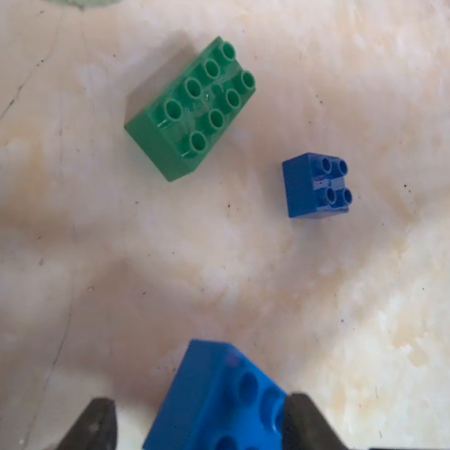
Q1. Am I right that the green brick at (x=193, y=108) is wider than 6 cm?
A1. No

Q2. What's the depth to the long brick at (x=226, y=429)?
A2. Roughly 10.3 cm

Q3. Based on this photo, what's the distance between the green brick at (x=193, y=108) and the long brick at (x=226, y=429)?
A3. Roughly 11.6 cm

